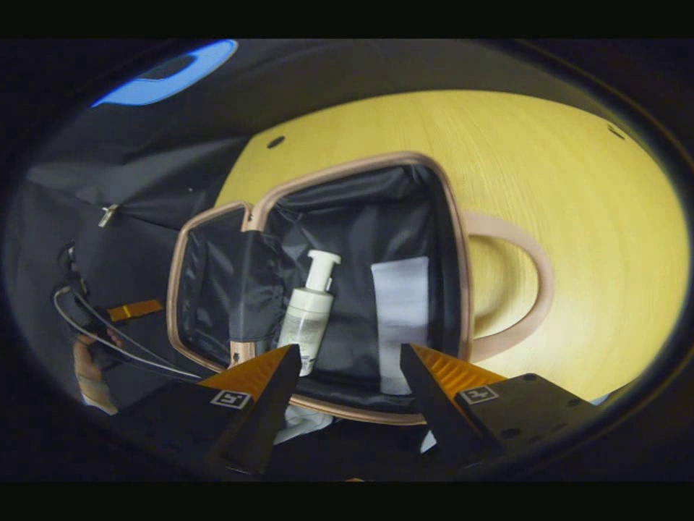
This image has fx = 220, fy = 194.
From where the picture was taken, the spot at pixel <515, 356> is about 16 cm away.
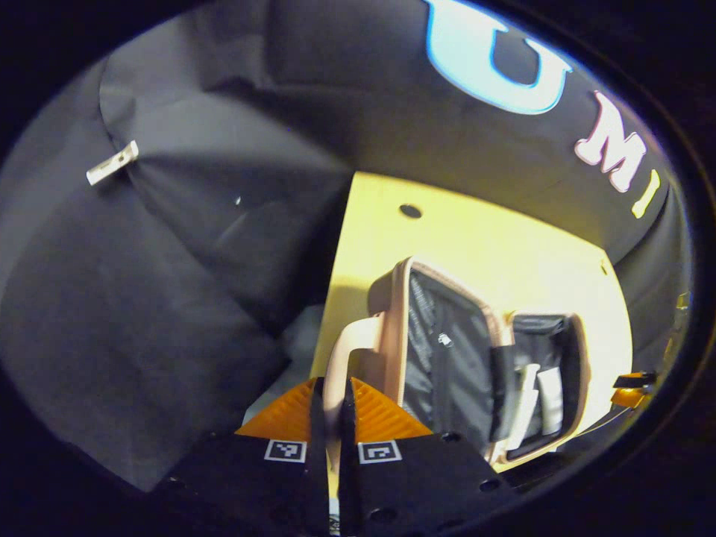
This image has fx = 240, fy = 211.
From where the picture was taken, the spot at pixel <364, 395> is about 12 cm away.
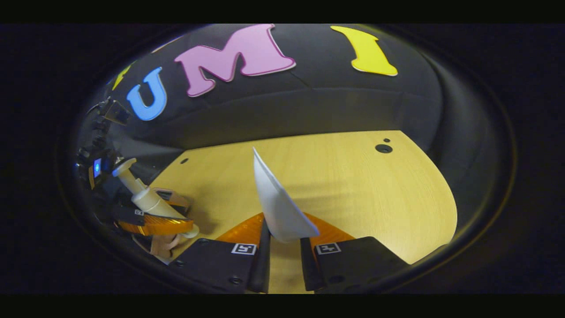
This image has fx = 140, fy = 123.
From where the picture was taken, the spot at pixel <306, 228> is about 10 cm away.
